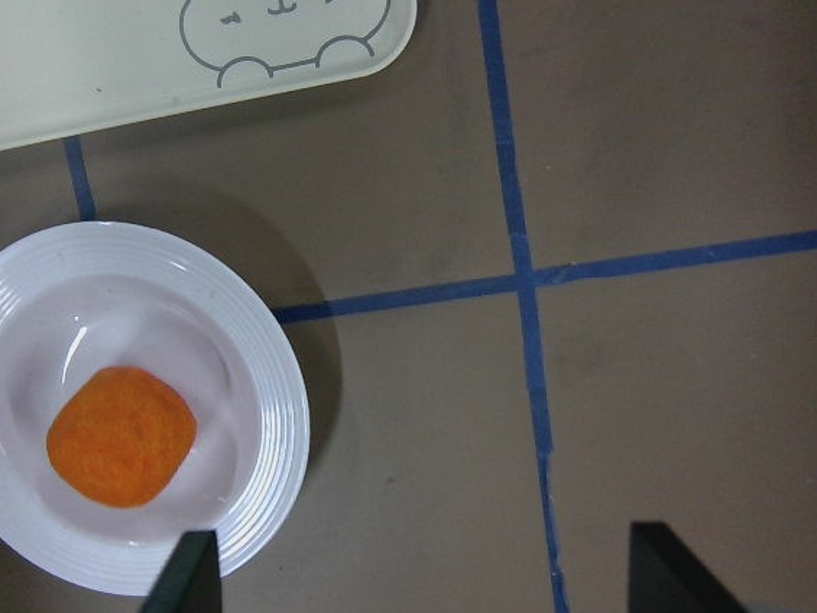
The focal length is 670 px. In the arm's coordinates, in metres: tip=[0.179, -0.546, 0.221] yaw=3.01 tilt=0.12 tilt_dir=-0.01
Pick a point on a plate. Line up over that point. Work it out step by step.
Plate: pixel (86, 297)
Spot straight below the gripper: (439, 346)
Gap right in the picture ≈ -0.200 m
Gap up in the picture ≈ 0.034 m
Picture right, in the arm's axes = (cos(yaw), sin(yaw)) = (cos(3.01), sin(3.01)) = (-0.991, 0.131)
Picture up, in the arm's axes = (-sin(yaw), cos(yaw)) = (-0.131, -0.991)
Move = gap right × picture right + gap up × picture up = -0.200 × (-0.991, 0.131) + 0.034 × (-0.131, -0.991) = (0.194, -0.060) m
Target = tip + move = (0.179, -0.546) + (0.194, -0.060) = (0.373, -0.606) m
Length of the move = √(0.194² + (-0.060)²) = 0.203 m
Lined up already (within 0.02 m)? 0.203 ≥ 0.02, so no
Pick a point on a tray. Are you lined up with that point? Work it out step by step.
Tray: pixel (38, 44)
Spot straight below the gripper: (439, 346)
Gap right in the picture ≈ -0.221 m
Gap up in the picture ≈ 0.177 m
Picture right, in the arm's axes = (cos(yaw), sin(yaw)) = (cos(3.01), sin(3.01)) = (-0.991, 0.131)
Picture up, in the arm's axes = (-sin(yaw), cos(yaw)) = (-0.131, -0.991)
Move = gap right × picture right + gap up × picture up = -0.221 × (-0.991, 0.131) + 0.177 × (-0.131, -0.991) = (0.196, -0.204) m
Target = tip + move = (0.179, -0.546) + (0.196, -0.204) = (0.375, -0.750) m
Length of the move = √(0.196² + (-0.204)²) = 0.283 m
Lined up (within 0.02 m)? 0.283 ≥ 0.02, so no
